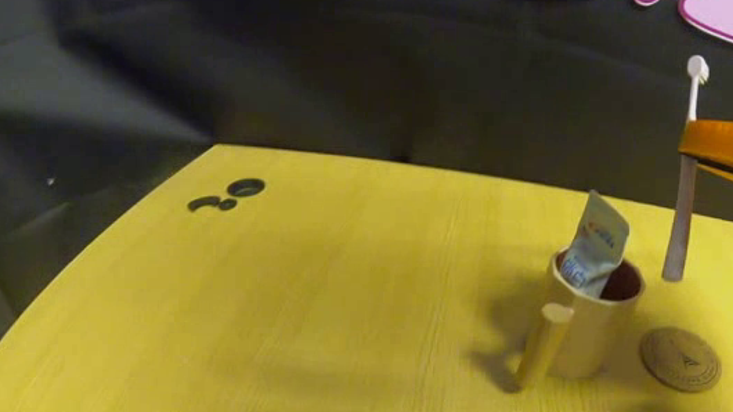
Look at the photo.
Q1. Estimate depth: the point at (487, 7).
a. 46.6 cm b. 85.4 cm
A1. a

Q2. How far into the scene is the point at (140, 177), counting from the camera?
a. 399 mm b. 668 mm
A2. b

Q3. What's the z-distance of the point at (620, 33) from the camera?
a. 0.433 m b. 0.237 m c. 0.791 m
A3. a

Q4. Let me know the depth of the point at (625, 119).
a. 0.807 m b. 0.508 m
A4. b

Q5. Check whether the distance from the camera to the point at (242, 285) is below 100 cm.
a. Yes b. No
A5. a

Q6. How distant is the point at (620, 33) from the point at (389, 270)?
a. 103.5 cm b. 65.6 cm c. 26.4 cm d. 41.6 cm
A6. d

